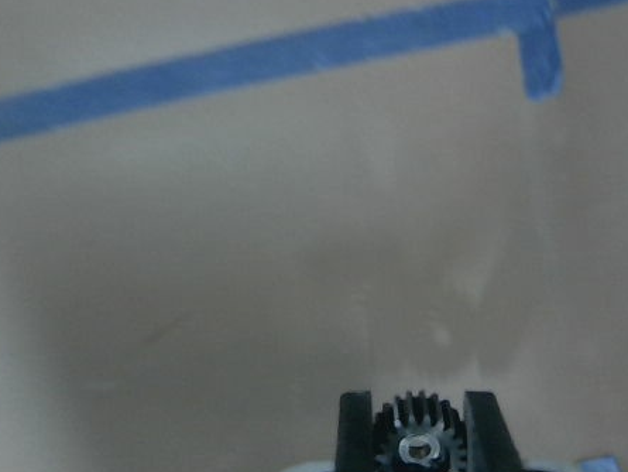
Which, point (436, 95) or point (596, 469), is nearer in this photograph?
point (436, 95)

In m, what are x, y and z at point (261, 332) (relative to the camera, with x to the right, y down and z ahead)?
(-0.014, 0.026, 0.178)

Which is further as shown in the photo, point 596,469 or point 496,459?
point 596,469

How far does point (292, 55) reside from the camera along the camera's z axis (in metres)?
0.157

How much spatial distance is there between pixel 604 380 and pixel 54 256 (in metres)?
0.151

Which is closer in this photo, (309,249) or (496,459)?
(496,459)

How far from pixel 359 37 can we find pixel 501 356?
9.2 cm

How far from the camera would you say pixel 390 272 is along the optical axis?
0.171 m

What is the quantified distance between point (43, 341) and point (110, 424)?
0.097 ft

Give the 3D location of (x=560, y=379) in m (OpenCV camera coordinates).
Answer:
(0.068, 0.039, 0.177)

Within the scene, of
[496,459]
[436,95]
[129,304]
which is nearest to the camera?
[496,459]

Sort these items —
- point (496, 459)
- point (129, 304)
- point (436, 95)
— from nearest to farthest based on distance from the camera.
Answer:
point (496, 459) → point (436, 95) → point (129, 304)

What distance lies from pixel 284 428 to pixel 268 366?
19 mm

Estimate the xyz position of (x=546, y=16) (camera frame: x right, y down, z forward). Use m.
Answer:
(0.055, -0.052, 0.150)

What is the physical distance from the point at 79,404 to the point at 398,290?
0.306ft

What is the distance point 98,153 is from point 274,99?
4.6 centimetres

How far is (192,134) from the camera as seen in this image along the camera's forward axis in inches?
6.46

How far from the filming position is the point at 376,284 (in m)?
0.173

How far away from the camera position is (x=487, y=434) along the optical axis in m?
0.132

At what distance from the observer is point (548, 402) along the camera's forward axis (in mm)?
179

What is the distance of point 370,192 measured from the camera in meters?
0.165

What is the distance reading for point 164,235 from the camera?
0.565ft

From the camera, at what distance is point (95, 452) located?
0.630ft
